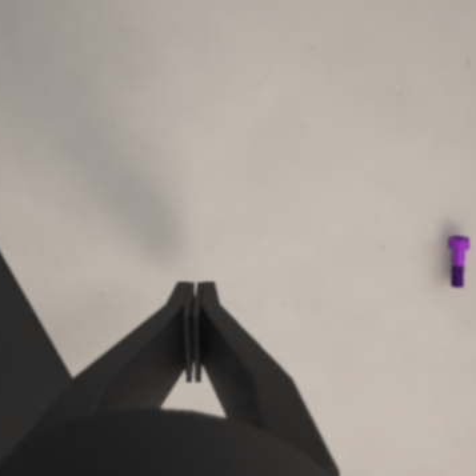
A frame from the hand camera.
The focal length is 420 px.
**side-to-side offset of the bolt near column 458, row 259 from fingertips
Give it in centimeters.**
right: 10.6 cm

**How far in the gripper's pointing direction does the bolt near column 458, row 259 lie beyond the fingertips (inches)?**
0.7 in

